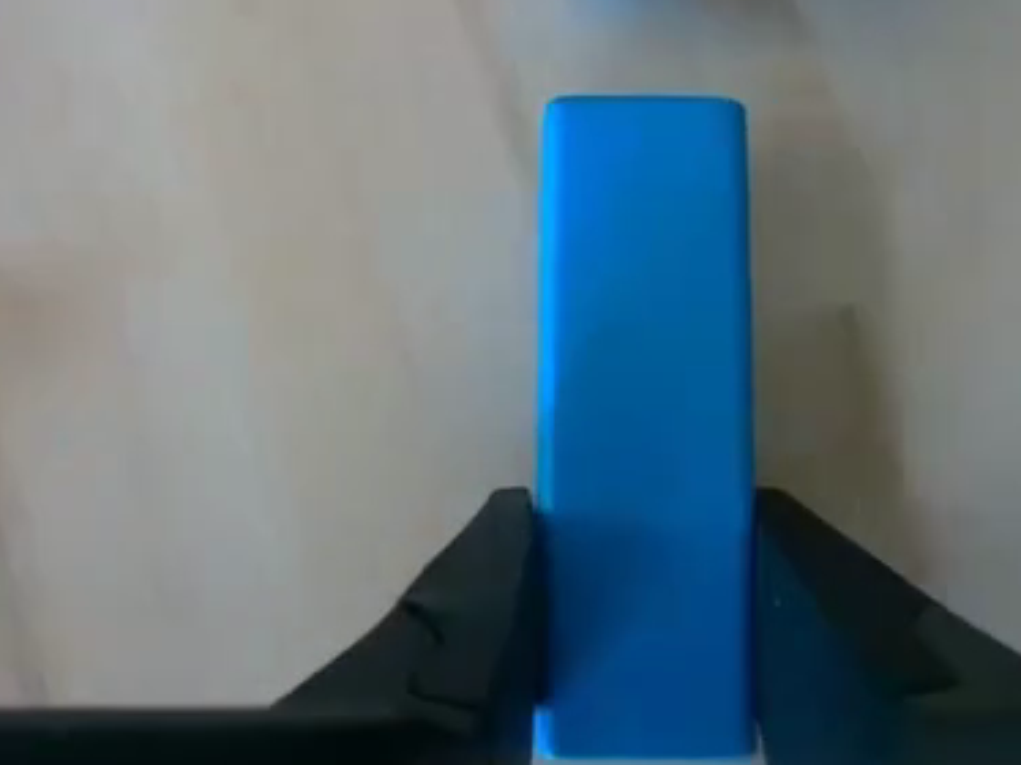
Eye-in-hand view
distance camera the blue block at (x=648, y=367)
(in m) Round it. Close to 0.09 m.
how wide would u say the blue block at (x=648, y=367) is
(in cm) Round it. Around 2 cm across.
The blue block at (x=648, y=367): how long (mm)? My estimate is 70 mm.
